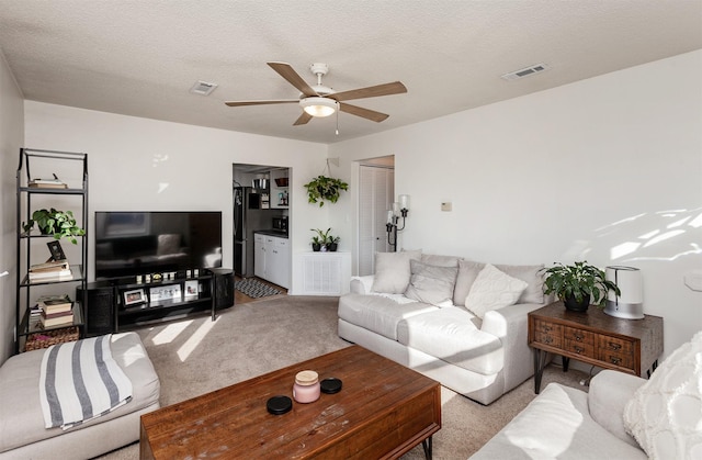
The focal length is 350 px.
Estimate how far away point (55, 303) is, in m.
3.012
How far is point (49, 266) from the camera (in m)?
2.968
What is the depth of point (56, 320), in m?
2.961
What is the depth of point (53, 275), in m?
2.961
